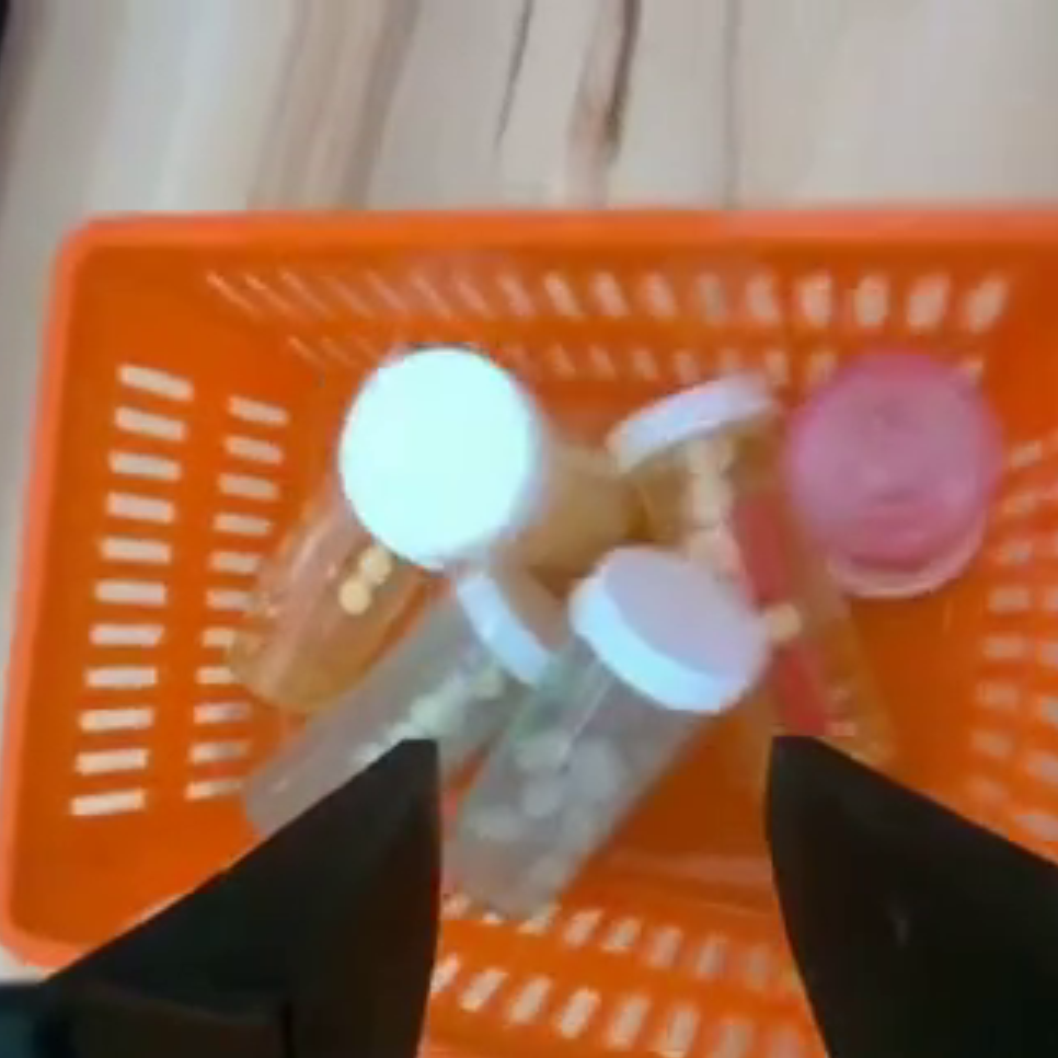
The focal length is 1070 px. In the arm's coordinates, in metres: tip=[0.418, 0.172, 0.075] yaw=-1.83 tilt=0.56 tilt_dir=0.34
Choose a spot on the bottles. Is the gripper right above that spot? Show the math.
Bottles: at (593, 671)
Where the gripper would land: (721, 762)
Gap right in the picture ≈ -0.010 m
Gap up in the picture ≈ 0.013 m
Picture right, in the arm's axes = (cos(yaw), sin(yaw)) = (cos(-1.83), sin(-1.83)) = (-0.256, -0.967)
Picture up, in the arm's axes = (-sin(yaw), cos(yaw)) = (0.967, -0.256)
Move = gap right × picture right + gap up × picture up = -0.010 × (-0.256, -0.967) + 0.013 × (0.967, -0.256) = (0.015, 0.006) m
New position = tip + move = (0.418, 0.172) + (0.015, 0.006) = (0.433, 0.178) m
Distance to move = √(0.015² + 0.006²) = 0.016 m
Lined up (within 0.02 m)? 0.016 < 0.02, so yes
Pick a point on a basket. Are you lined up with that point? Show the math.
Basket: at (119, 494)
Where the gripper would land: (721, 762)
Gap right in the picture ≈ -0.086 m
Gap up in the picture ≈ 0.042 m
Picture right, in the arm's axes = (cos(yaw), sin(yaw)) = (cos(-1.83), sin(-1.83)) = (-0.256, -0.967)
Picture up, in the arm's axes = (-sin(yaw), cos(yaw)) = (0.967, -0.256)
Move = gap right × picture right + gap up × picture up = -0.086 × (-0.256, -0.967) + 0.042 × (0.967, -0.256) = (0.063, 0.072) m
New position = tip + move = (0.418, 0.172) + (0.063, 0.072) = (0.481, 0.244) m
Distance to move = √(0.063² + 0.072²) = 0.096 m
Lined up (within 0.02 m)? 0.096 ≥ 0.02, so no
